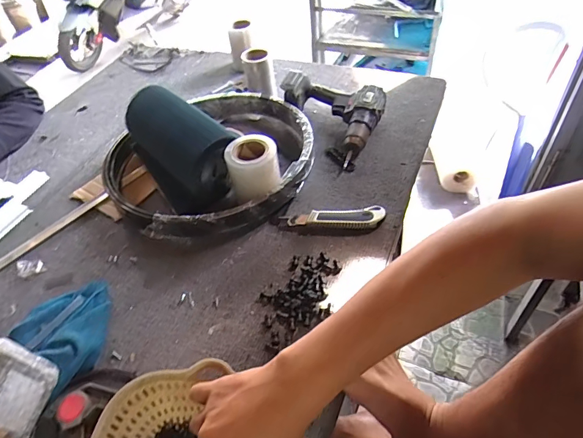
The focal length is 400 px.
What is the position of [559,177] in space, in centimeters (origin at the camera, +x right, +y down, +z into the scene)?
(122.6, -18.9, 184.3)

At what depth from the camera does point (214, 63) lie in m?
1.095

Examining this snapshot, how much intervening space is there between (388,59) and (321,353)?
2562 mm

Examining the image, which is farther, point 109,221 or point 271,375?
point 109,221

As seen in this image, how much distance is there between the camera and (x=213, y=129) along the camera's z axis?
656 millimetres

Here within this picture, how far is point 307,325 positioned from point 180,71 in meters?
0.829

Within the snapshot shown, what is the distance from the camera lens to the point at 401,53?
2336mm

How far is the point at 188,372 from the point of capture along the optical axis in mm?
422

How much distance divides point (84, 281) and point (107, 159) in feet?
0.781

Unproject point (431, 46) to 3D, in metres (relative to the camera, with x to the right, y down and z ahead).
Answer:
(0.783, -0.965, 2.258)

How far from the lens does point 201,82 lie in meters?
1.042

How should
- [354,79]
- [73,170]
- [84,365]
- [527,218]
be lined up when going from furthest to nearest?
[354,79]
[73,170]
[84,365]
[527,218]

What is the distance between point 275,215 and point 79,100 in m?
0.708

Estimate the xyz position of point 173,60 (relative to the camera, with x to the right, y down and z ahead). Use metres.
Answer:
(-0.330, -0.445, 1.129)

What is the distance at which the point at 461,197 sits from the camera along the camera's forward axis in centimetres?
221.8

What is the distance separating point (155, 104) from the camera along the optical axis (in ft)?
2.327

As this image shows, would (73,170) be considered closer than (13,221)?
No

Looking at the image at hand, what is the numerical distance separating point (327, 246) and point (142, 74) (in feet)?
2.635

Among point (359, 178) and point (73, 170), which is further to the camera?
point (73, 170)

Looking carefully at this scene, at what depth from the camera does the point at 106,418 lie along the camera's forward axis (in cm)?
39.9

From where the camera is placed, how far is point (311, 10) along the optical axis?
235.2 centimetres

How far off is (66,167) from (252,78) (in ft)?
1.413

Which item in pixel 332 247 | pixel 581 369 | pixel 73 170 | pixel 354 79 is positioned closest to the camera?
pixel 581 369
